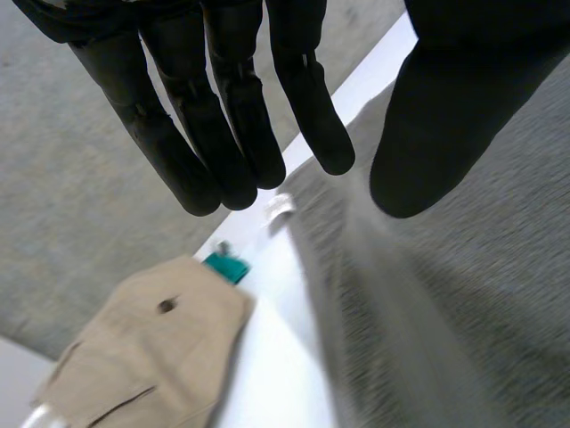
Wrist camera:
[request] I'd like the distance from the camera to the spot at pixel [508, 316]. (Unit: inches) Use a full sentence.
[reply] Measured from the camera, the spot at pixel [508, 316] is 6.2 in away.
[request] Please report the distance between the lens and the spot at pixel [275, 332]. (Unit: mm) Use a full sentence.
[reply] The spot at pixel [275, 332] lies at roughly 272 mm from the camera.
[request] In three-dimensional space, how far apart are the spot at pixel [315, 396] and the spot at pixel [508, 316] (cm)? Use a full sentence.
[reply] The estimated distance from the spot at pixel [508, 316] to the spot at pixel [315, 396] is 11.3 cm.
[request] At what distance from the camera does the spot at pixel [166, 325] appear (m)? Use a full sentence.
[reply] The spot at pixel [166, 325] sits 0.306 m from the camera.
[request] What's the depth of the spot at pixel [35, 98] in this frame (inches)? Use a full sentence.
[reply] The camera sees the spot at pixel [35, 98] at a depth of 18.4 in.
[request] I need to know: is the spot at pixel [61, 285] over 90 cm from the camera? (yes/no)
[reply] No
